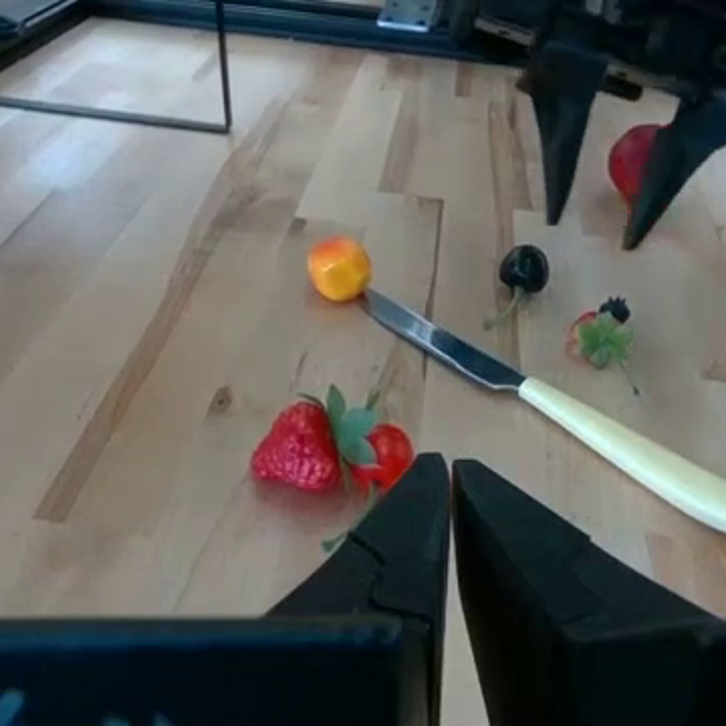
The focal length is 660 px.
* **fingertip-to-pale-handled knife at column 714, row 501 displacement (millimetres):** right by 110, down by 73 and forward by 114
